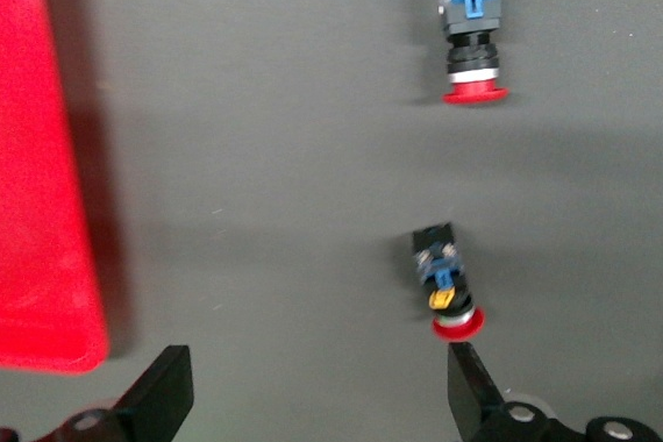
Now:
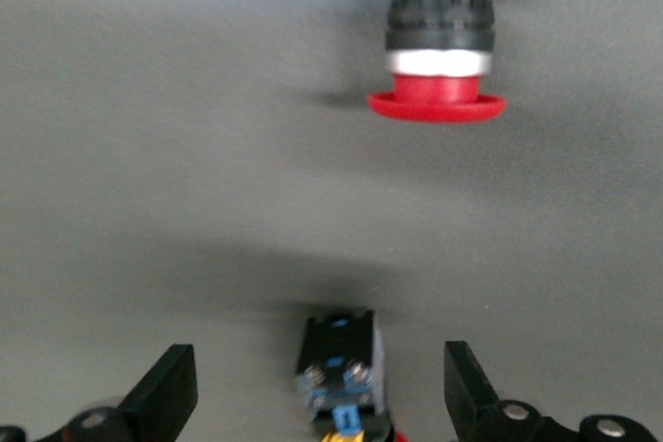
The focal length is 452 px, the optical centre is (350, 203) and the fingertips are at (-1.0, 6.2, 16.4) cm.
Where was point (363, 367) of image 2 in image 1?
[451, 245]
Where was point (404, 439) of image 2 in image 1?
[477, 306]
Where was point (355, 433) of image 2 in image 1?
[449, 287]
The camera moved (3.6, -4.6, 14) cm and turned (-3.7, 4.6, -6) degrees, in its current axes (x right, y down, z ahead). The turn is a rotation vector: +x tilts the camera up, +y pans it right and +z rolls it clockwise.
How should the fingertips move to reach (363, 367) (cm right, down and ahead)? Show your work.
Same point in image 1: (451, 245)
Lens distortion: small
Without the rotation = (451, 245) rotated by (3.7, -4.6, 6) degrees = (410, 224)
Parallax in y = 224 - 367 = -143 px
Pixels from centre = 224 - 203 = 21 px
Depth = (focal length * move down - pixels from centre * move ahead) / parallax = (452 * (-4.6) - 21 * 14) / (-143) = (-2079.2 - 294) / (-143) = -2373.2 / (-143) = 16.6 cm
Right of the camera = (x - centre x) * depth / focal length = (363 - 350) * 16.6 / 452 = 0.5 cm
Down from the camera = (y - centre y) * depth / focal length = (367 - 203) * 16.6 / 452 = 6.0 cm
From the fingertips = (right, down, depth) - fingertips = (0.5, 6.0, 16.6) - (-1.0, 6.2, 16.4) = (1.5, -0.2, 0.2) cm
Between the fingers? yes
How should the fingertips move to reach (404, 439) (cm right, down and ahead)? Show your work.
Same point in image 1: (477, 306)
Lens distortion: small
Without the rotation = (477, 306) rotated by (3.7, -4.6, 6) degrees = (428, 285)
Parallax in y = 285 - 439 = -154 px
Pixels from centre = 285 - 203 = 82 px
Depth = (focal length * move down - pixels from centre * move ahead) / parallax = (452 * (-4.6) - 82 * 14) / (-154) = (-2079.2 - 1148) / (-154) = -3227.2 / (-154) = 21.0 cm
Right of the camera = (x - centre x) * depth / focal length = (404 - 350) * 21.0 / 452 = 2.5 cm
Down from the camera = (y - centre y) * depth / focal length = (439 - 203) * 21.0 / 452 = 11.0 cm
From the fingertips = (right, down, depth) - fingertips = (2.5, 11.0, 21.0) - (-1.0, 6.2, 16.4) = (3.5, 4.8, 4.6) cm
Between the fingers? no
